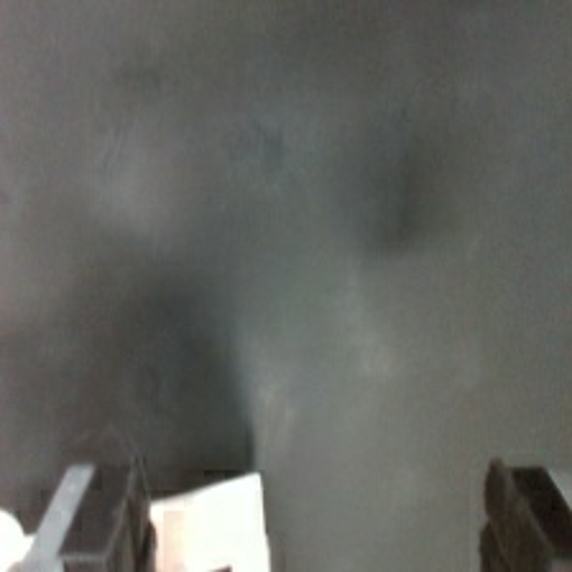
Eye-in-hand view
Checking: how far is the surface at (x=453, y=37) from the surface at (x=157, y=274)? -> approximately 7.7 cm
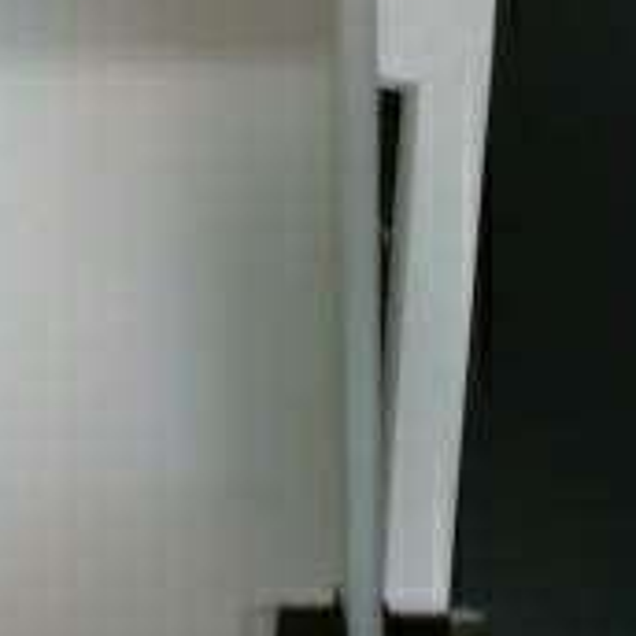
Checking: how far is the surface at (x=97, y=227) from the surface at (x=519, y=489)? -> approximately 15.1 cm
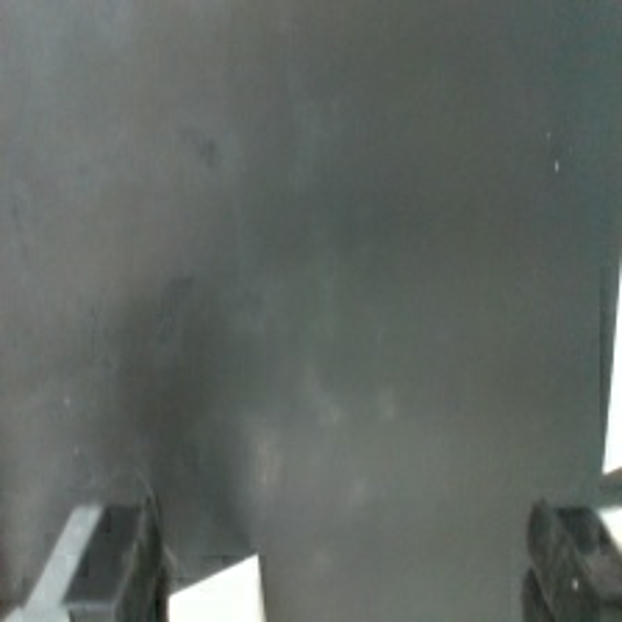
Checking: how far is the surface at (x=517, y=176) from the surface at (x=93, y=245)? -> approximately 17.9 cm
